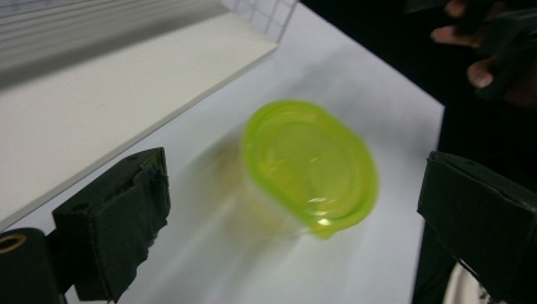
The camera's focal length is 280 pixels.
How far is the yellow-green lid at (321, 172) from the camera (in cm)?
19.1
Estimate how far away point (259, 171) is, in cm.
17.0
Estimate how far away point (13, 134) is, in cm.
17.3
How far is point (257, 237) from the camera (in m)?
0.21
